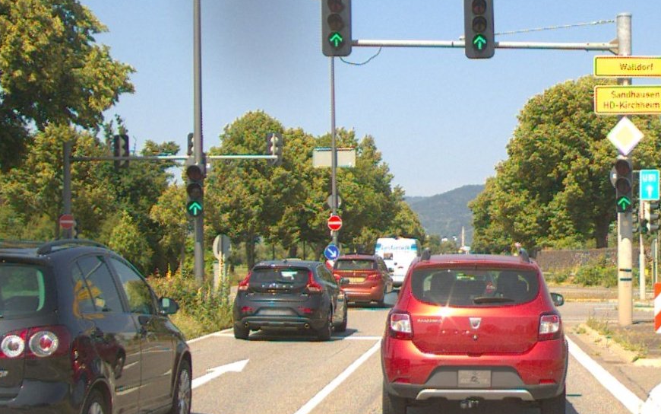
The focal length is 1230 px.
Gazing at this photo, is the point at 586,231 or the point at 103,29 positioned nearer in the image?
the point at 103,29

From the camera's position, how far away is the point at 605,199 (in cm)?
7809

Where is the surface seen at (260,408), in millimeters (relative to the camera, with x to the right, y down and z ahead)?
(-713, 1958, 12662)

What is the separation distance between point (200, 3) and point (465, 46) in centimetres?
606

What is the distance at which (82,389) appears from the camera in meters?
8.28

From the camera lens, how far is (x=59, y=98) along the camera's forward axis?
49.5m

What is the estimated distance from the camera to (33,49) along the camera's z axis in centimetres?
4601

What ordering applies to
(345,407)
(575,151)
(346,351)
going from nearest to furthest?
(345,407), (346,351), (575,151)

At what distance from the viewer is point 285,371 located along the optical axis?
55.1ft

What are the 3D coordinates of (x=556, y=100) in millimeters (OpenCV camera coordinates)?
(14243, -6481, 76783)

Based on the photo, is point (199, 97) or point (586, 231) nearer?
point (199, 97)

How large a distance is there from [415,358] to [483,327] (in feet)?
2.12

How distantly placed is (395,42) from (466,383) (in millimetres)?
17608

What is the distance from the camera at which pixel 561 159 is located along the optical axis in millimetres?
77417

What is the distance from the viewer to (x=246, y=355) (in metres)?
19.4

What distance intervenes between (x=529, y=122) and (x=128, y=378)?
7102 centimetres

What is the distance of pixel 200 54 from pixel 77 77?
22.0 m

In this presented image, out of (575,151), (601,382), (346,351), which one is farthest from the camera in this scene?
(575,151)

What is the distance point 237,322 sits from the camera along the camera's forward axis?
72.1ft

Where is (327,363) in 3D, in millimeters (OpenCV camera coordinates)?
(-47, 2174, 18036)

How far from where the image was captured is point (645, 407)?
12.4 m

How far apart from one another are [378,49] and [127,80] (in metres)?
22.8

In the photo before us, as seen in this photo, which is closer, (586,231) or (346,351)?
(346,351)
